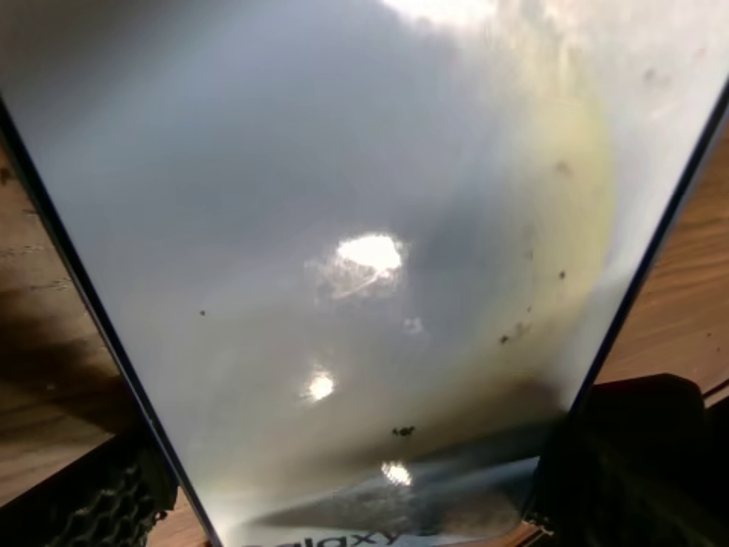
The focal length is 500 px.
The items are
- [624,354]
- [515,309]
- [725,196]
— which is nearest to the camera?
[515,309]

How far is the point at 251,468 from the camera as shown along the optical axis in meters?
0.094

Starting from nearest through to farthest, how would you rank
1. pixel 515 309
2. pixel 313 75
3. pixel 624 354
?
pixel 313 75 < pixel 515 309 < pixel 624 354

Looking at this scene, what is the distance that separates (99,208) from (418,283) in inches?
1.77

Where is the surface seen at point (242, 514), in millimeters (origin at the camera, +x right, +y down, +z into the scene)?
(-25, 50, 100)

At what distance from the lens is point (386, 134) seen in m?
0.061

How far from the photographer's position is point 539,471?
9.9 centimetres

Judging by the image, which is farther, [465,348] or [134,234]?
[465,348]

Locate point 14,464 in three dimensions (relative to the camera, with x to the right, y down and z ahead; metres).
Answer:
(-0.060, 0.033, 0.081)

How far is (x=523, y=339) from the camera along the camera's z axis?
87 mm

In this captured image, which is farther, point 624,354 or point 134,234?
point 624,354

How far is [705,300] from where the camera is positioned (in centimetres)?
22.7

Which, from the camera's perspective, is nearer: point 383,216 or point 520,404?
point 383,216

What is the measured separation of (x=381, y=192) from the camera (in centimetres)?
6.5

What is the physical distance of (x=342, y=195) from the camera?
0.064 m

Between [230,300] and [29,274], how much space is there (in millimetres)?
26

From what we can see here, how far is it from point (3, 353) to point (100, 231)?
0.025 m

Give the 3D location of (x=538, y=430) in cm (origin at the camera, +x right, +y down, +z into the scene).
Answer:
(3.4, 3.1, 9.9)

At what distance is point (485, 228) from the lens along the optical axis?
0.072 m

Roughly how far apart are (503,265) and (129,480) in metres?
0.070

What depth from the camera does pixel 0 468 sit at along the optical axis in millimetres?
80
